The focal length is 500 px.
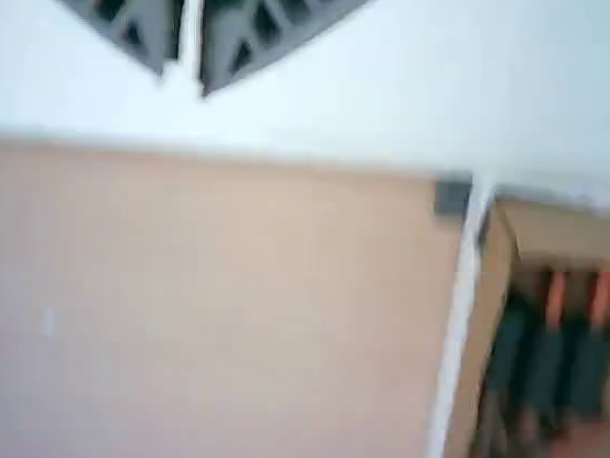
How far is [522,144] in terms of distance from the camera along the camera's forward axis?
332 mm

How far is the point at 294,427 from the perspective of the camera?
13.85 inches

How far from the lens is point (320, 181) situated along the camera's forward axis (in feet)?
1.16

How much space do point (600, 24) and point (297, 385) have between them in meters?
0.32

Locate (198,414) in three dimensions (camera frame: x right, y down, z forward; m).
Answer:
(-0.075, 0.131, 0.354)

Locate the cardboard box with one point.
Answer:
(470, 345)

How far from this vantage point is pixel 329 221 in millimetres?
356

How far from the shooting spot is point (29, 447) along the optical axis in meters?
0.34

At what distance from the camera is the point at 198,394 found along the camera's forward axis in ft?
1.17

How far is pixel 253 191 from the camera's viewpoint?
0.36 m

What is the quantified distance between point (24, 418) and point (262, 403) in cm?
16.4

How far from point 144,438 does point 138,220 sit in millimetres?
152

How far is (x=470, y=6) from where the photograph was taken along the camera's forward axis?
32.1cm

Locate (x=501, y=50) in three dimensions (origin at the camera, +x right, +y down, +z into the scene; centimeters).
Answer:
(12.8, -11.6, 32.4)

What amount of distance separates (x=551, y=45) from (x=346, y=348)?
0.25 meters
